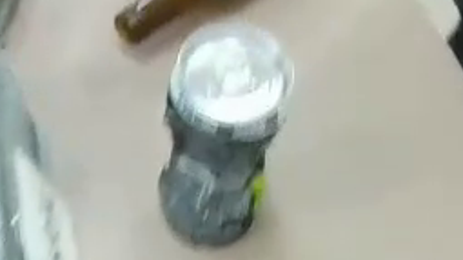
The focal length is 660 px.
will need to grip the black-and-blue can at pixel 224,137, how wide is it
4.9 centimetres
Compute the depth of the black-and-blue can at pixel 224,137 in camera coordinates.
28.7 centimetres
